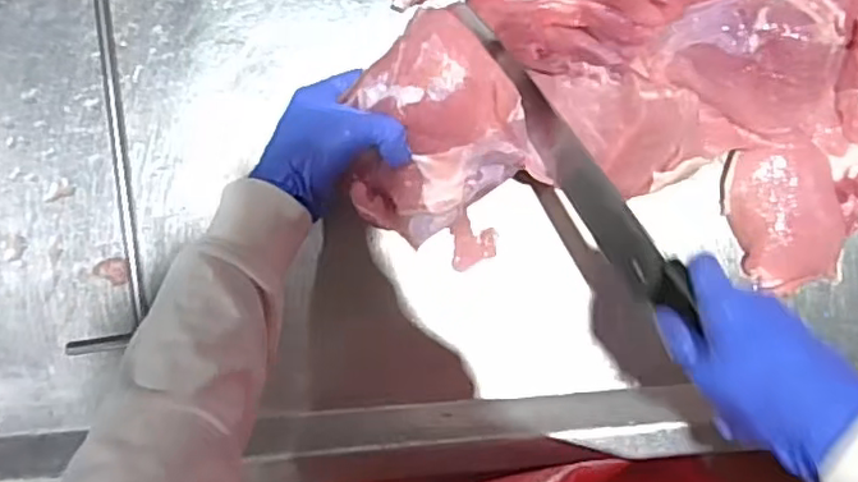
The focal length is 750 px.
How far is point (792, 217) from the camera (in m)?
0.606
